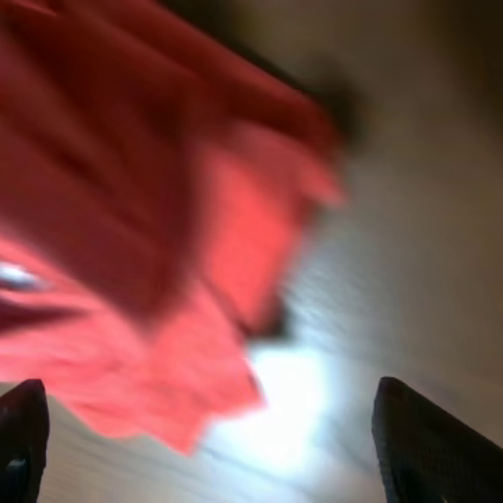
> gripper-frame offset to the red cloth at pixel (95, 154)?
3.6cm left; 3.9cm up; 7.2cm forward
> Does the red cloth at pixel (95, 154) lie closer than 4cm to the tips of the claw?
no
